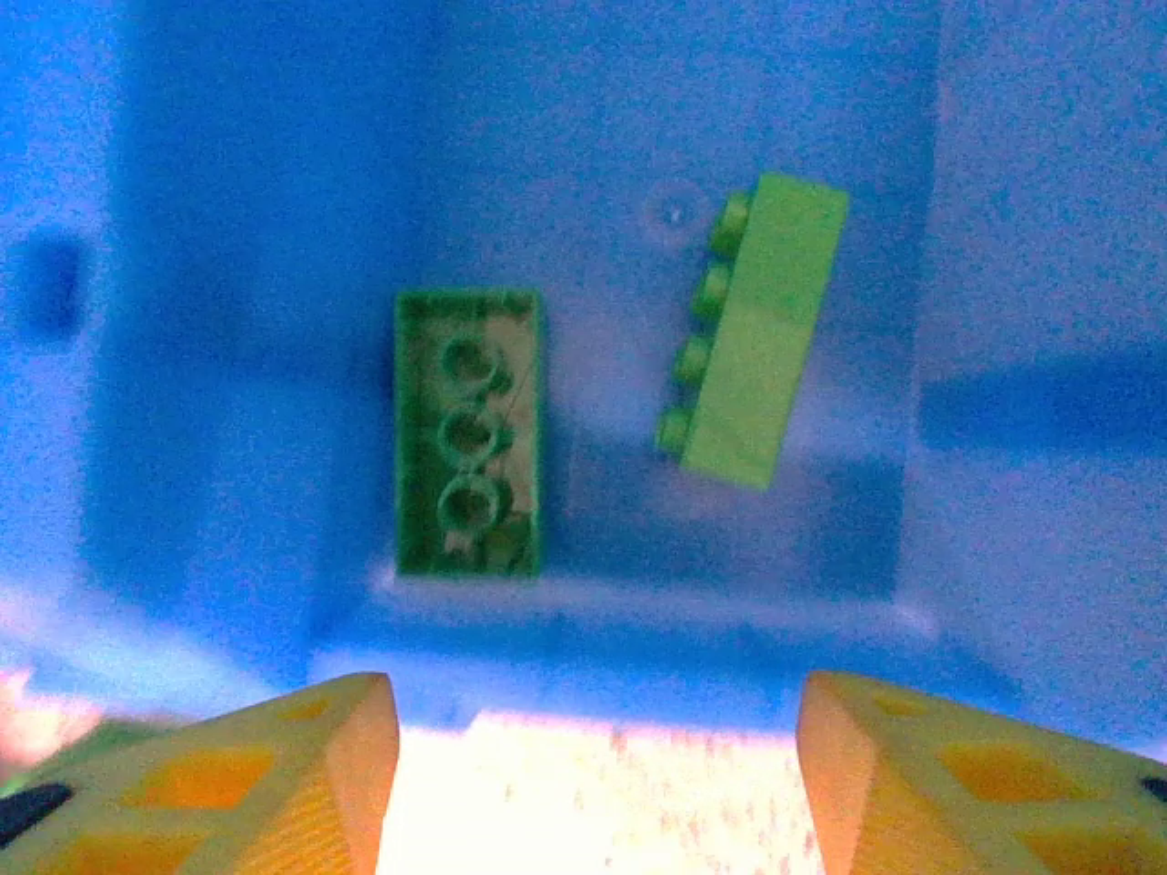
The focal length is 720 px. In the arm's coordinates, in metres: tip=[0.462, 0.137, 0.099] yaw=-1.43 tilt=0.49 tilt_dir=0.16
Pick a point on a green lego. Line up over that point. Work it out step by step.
Green lego: pixel (775, 236)
Spot straight below the gripper: (598, 632)
Offset right in the picture: about 0.037 m
Offset up in the picture: about 0.079 m
Picture right, in the arm's axes = (cos(yaw), sin(yaw)) = (cos(-1.43), sin(-1.43)) = (0.140, -0.990)
Picture up, in the arm's axes = (-sin(yaw), cos(yaw)) = (0.990, 0.140)
Move = offset right * picture right + offset up * picture up = 0.037 * (0.140, -0.990) + 0.079 * (0.990, 0.140) = (0.083, -0.026) m
Target = tip + move = (0.462, 0.137) + (0.083, -0.026) = (0.545, 0.111) m
Length of the move = sqrt(0.083^2 + (-0.026)^2) = 0.087 m
Lined up already (within 0.02 m)? 0.087 >= 0.02, so no
